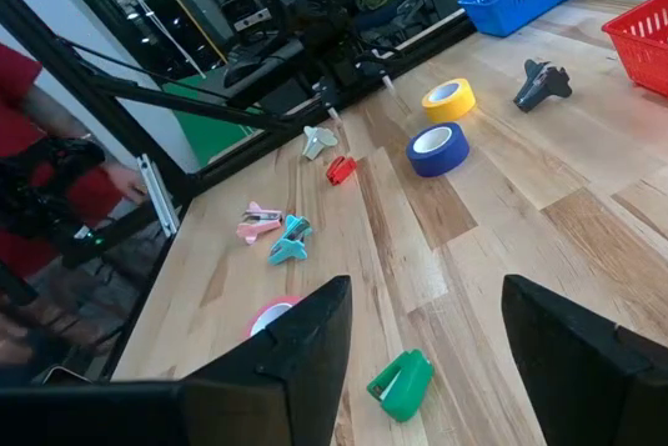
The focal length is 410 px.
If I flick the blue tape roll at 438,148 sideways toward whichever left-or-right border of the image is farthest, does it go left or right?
Left.
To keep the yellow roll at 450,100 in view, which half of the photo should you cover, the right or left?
Left.
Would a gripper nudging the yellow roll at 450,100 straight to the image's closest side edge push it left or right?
Right.
